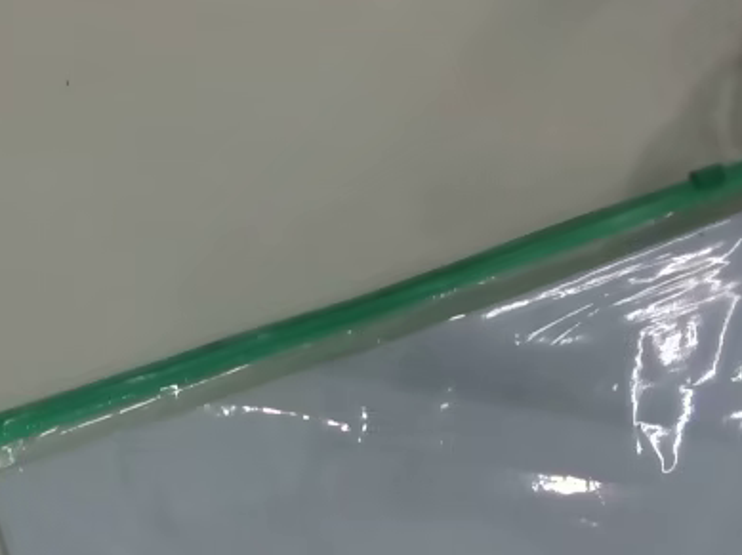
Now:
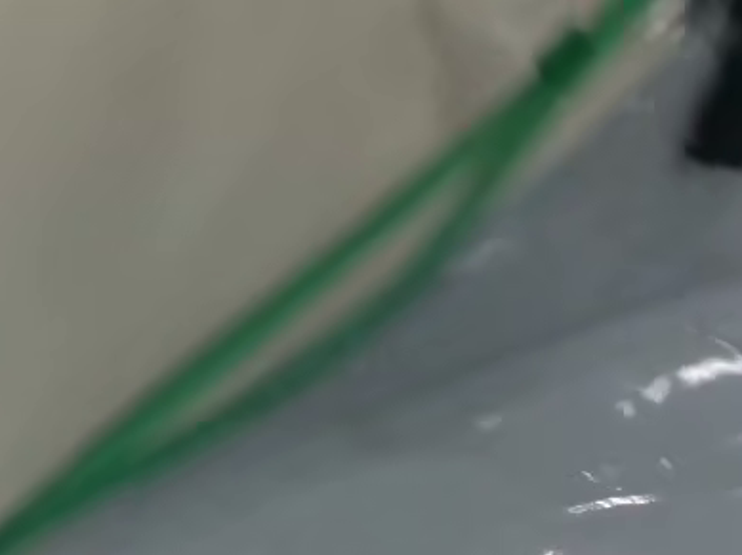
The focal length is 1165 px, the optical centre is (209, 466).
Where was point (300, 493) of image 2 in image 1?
[447, 354]
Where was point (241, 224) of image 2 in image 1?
[474, 135]
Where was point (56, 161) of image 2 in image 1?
[343, 28]
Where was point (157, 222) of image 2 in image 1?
[407, 107]
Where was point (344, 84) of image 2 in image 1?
[594, 64]
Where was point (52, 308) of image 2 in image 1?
[299, 138]
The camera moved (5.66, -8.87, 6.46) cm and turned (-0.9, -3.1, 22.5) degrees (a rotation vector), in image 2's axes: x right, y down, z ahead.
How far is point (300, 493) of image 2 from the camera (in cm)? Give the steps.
Same point in image 1: (447, 354)
Lens distortion: small
Without the rotation = (447, 354) rotated by (0.9, 3.1, -22.5) degrees = (447, 239)
Disparity in y = 239 - 493 = -254 px
Pixels from centre = 239 - 466 = -227 px
Depth = (focal length * move down - pixels from centre * move ahead) / disparity = (1165 * (-8.87) - (-227) * 6.46) / (-254) = (-10333.55 - (-1466.42)) / (-254) = -8867.13 / (-254) = 34.9 cm
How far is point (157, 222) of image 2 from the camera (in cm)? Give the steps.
Same point in image 1: (407, 107)
Lens distortion: small
Without the rotation = (407, 107) rotated by (0.9, 3.1, -22.5) degrees = (313, 23)
Disparity in y = 23 - 222 = -199 px
Pixels from centre = 23 - 466 = -443 px
Depth = (focal length * move down - pixels from centre * move ahead) / disparity = (1165 * (-8.87) - (-443) * 6.46) / (-199) = (-10333.55 - (-2861.78)) / (-199) = -7471.77 / (-199) = 37.5 cm
